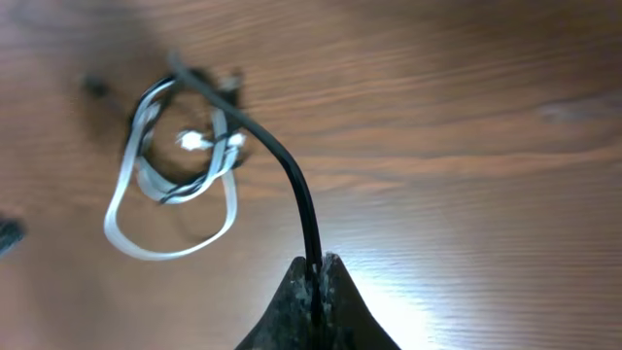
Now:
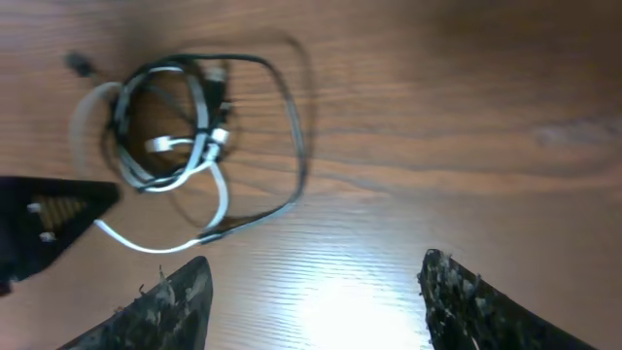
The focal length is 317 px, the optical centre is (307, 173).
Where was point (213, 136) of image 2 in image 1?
[230, 143]
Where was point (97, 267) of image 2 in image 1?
[121, 280]
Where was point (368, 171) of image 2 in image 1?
[382, 163]
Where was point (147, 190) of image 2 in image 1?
[168, 200]
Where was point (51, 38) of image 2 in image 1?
[67, 63]
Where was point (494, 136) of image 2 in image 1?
[500, 119]
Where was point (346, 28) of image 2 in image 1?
[350, 30]
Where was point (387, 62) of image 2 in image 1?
[392, 59]
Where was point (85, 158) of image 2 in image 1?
[104, 175]
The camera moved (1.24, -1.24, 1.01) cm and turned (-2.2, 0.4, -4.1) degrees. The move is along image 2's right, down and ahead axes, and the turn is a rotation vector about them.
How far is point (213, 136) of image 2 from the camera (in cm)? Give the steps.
Same point in image 1: (230, 143)
Lens distortion: small
Corrected for the turn = (230, 143) rotated by (2.2, -0.4, 4.1) degrees = (230, 125)
Shift in x = 230 − 213 = 17 px
Pixels from centre = 230 − 307 = -77 px
Depth = (focal length × move right − pixels from centre × move ahead) ÷ shift = (317 × 1.24 − (-77) × 1.01) ÷ 17 = (393.08 − (-77.77)) ÷ 17 = 470.85 ÷ 17 = 27.7 cm
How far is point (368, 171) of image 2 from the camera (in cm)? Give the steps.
Same point in image 1: (382, 163)
Lens distortion: small
Corrected for the turn = (382, 163) rotated by (2.2, -0.4, 4.1) degrees = (381, 156)
Shift in y = 156 − 171 = -15 px
Pixels from centre = 156 − 173 = -17 px
Depth = (focal length × move down − pixels from centre × move ahead) ÷ shift = (317 × (-1.24) − (-17) × 1.01) ÷ (-15) = (-393.08 − (-17.17)) ÷ (-15) = -375.91 ÷ (-15) = 25.1 cm
